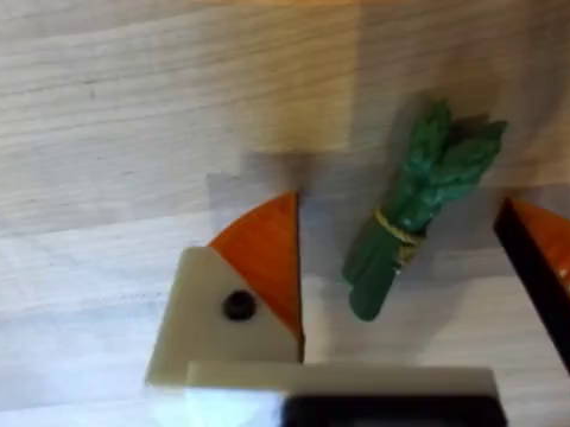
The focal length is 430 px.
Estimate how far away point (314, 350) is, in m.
0.24
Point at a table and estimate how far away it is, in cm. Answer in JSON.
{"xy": [95, 142], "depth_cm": 17.3}
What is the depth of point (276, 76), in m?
0.16
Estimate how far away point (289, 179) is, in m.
0.18
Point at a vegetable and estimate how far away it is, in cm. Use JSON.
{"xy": [416, 208], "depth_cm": 16.9}
